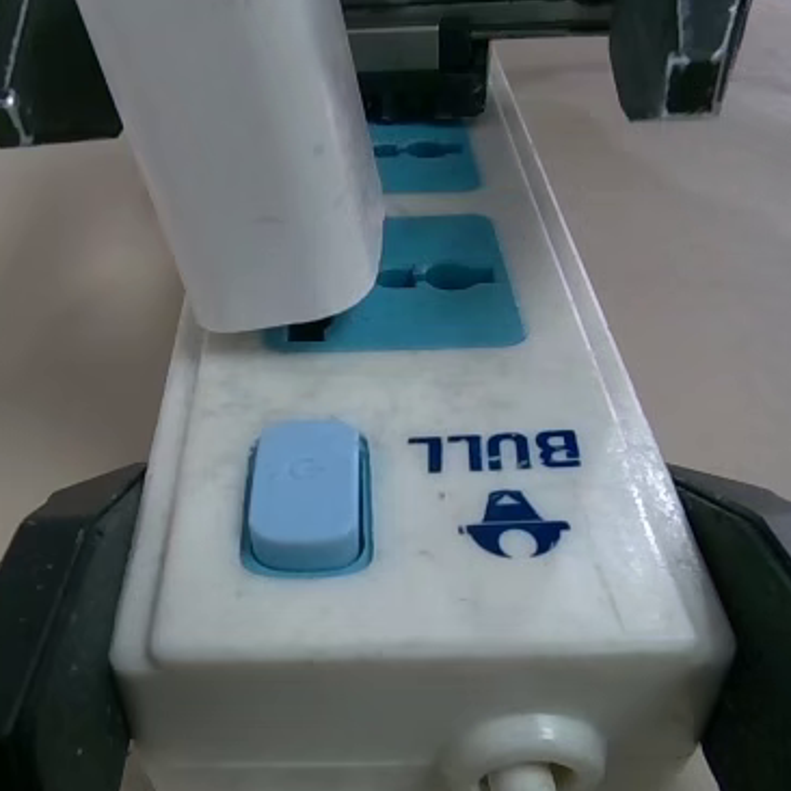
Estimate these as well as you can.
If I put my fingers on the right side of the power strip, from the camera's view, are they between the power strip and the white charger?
No

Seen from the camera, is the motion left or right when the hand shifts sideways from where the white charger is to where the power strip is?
Right

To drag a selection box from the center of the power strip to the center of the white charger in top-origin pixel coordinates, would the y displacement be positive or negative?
Negative

